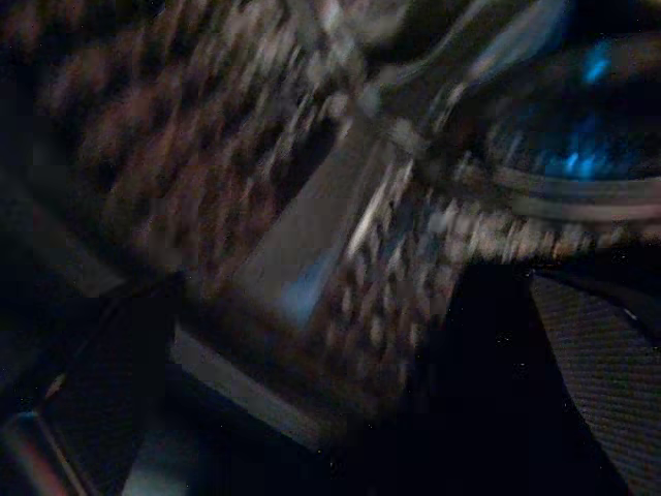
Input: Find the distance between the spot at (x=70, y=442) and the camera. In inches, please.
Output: Approximately 2.4 in.
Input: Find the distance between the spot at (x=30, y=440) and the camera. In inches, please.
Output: Approximately 2.2 in.
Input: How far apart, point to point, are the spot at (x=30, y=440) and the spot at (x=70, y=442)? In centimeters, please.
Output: Just about 0.6 cm.
